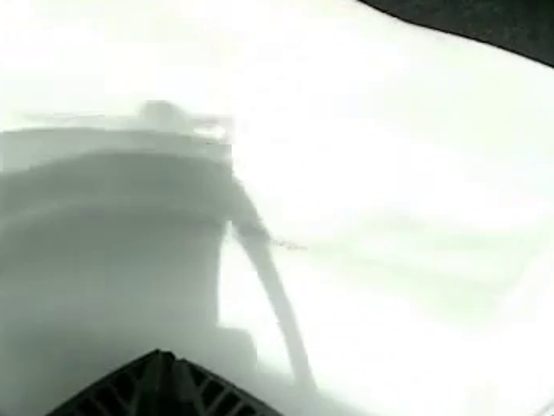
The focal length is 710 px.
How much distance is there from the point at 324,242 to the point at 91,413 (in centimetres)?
5.7

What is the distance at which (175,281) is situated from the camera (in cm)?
14.2

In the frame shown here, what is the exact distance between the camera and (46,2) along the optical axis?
13.3 centimetres

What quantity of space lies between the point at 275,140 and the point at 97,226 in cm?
3.8

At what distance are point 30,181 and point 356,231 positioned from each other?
63 mm

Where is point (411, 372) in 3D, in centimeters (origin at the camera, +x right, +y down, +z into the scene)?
(2.8, 3.4, 15.0)

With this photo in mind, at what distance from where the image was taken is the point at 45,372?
5.60 inches

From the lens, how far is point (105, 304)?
0.141 metres

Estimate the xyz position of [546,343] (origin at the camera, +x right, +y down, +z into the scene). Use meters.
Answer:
(0.058, 0.029, 0.156)

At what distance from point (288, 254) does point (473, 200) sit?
1.49 inches

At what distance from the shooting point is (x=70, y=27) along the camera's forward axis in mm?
133

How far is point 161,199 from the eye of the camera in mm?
136

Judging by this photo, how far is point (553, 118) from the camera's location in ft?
0.471

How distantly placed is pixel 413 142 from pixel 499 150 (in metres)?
0.017

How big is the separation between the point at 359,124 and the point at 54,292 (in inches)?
2.71

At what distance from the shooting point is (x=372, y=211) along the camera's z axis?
141mm

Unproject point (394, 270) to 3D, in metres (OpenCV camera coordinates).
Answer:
(0.024, 0.013, 0.145)

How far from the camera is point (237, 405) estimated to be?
0.111 m
